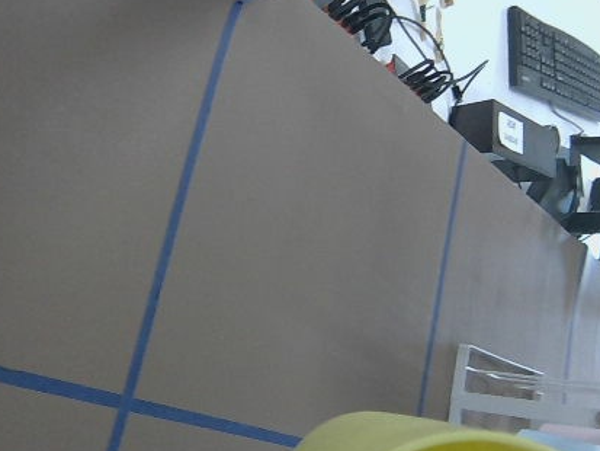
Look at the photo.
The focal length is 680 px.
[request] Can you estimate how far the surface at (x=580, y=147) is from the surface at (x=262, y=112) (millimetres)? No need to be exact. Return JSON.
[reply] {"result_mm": 647}
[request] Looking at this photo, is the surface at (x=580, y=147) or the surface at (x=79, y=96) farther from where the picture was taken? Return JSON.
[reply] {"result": "surface at (x=580, y=147)"}
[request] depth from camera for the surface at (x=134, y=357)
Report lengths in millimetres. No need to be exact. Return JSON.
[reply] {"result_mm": 485}
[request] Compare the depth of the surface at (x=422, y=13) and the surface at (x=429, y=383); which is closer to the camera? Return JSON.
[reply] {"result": "surface at (x=429, y=383)"}
